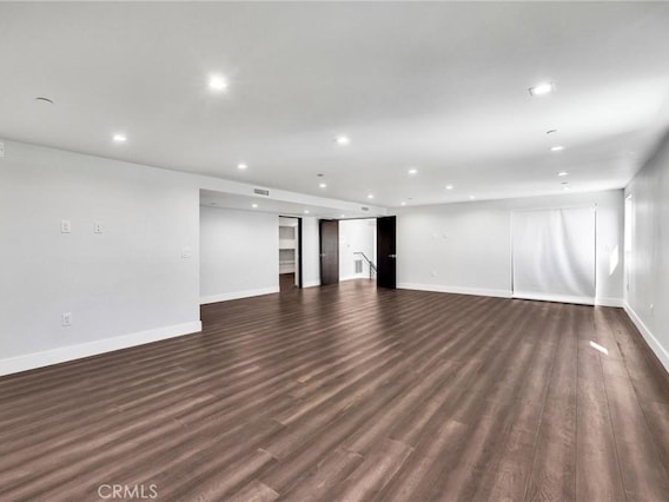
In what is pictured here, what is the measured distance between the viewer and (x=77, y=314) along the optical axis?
12.7ft

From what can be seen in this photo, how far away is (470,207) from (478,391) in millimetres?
6719

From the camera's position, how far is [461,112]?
2785 mm

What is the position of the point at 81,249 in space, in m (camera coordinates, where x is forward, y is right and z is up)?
(3.93, -3.09, 0.02)

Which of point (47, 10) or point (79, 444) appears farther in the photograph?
point (79, 444)

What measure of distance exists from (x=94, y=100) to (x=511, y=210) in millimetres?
8512

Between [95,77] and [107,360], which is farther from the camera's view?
[107,360]

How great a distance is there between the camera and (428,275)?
31.4 feet

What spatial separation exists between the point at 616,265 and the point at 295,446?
313 inches

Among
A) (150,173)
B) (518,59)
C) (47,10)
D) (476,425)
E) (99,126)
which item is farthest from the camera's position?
(150,173)

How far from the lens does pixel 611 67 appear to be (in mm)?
2103

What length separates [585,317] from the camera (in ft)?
20.1

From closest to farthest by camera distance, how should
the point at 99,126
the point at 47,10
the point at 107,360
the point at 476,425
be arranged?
the point at 47,10 < the point at 476,425 < the point at 99,126 < the point at 107,360

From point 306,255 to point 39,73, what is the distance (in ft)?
27.7

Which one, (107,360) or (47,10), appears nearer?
(47,10)

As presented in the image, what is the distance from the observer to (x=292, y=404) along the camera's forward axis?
8.96ft

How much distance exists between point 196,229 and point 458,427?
439 centimetres

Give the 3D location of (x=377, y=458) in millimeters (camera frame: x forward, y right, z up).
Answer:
(2048, 264, -1290)

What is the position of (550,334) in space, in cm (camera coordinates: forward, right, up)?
(498, 321, -123)

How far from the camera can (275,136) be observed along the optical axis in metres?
3.35

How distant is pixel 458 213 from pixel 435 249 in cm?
115

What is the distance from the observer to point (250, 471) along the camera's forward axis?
191cm

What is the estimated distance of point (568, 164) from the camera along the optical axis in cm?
474
